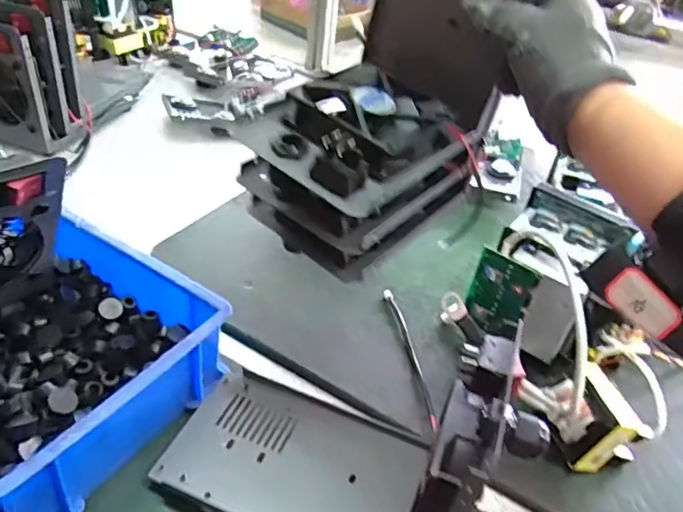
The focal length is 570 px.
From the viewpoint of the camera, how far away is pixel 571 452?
17.73 inches

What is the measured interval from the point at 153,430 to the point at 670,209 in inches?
14.72

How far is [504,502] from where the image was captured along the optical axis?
0.43 m

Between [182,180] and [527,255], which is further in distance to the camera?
[182,180]

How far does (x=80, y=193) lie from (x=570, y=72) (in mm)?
641

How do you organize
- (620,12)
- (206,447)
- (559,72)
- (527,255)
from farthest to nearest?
(620,12)
(527,255)
(206,447)
(559,72)

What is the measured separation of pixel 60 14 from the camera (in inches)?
28.81

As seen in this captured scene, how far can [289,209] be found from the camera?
397 mm

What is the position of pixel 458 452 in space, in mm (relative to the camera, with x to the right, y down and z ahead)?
(66, 111, 321)

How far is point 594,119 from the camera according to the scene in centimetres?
32.7

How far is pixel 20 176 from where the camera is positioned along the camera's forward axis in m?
0.38

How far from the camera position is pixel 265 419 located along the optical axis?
454 mm

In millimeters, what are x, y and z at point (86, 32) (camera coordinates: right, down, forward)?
(-456, -400, 1021)

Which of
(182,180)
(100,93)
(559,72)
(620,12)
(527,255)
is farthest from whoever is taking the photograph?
(620,12)

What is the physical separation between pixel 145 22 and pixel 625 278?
1.08 metres

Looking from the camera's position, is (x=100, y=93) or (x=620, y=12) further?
(x=620, y=12)

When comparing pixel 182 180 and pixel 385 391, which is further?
pixel 182 180

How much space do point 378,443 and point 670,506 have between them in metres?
0.23

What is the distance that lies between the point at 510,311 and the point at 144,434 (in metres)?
0.31

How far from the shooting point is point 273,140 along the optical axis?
370 millimetres

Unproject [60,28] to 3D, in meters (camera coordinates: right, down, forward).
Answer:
(-0.363, -0.294, 0.738)

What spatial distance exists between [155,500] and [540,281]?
0.33 metres

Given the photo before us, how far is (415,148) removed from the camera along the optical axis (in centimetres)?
39.2
